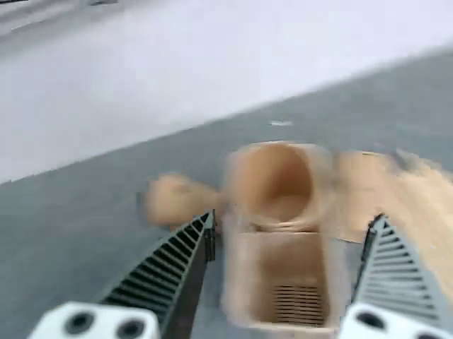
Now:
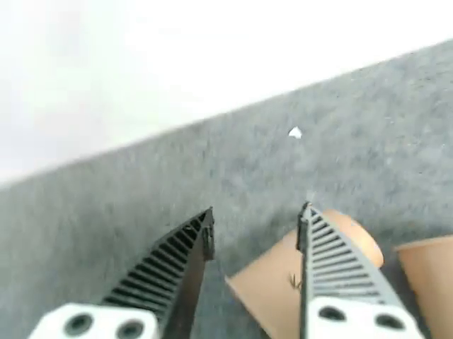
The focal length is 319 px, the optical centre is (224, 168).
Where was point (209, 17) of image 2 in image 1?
[239, 53]
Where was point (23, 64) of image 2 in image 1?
[132, 76]
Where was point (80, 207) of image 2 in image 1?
[154, 164]
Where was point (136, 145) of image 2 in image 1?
[189, 130]
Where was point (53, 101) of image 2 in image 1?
[143, 100]
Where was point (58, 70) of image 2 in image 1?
[150, 81]
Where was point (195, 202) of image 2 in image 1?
[225, 160]
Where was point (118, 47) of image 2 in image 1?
[186, 69]
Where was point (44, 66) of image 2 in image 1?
[143, 78]
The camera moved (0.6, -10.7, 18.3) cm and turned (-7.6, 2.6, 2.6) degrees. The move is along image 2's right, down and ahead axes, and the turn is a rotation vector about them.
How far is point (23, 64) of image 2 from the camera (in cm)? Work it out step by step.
In image 1: (132, 76)
Lens distortion: small
With the camera's turn undone = (132, 76) rotated by (7.6, -2.6, -2.6) degrees = (106, 31)
Parallax in x = 106 − 23 = 83 px
Pixels from centre = 106 − 224 = -118 px
Depth = (focal length × move right − pixels from centre × move ahead) / parallax = (319 × 0.6 − (-118) × 18.3) / 83 = (191.4 − (-2159.4)) / 83 = 2350.8 / 83 = 28.3 cm
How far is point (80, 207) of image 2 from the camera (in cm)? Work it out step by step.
In image 1: (154, 164)
Lens distortion: small
With the camera's turn undone = (154, 164) rotated by (7.6, -2.6, -2.6) degrees = (137, 125)
Parallax in y = 125 − 207 = -82 px
Pixels from centre = 125 − 168 = -43 px
Depth = (focal length × move down − pixels from centre × move ahead) / parallax = (319 × (-10.7) − (-43) × 18.3) / (-82) = (-3413.3 − (-786.9)) / (-82) = -2626.4 / (-82) = 32.0 cm
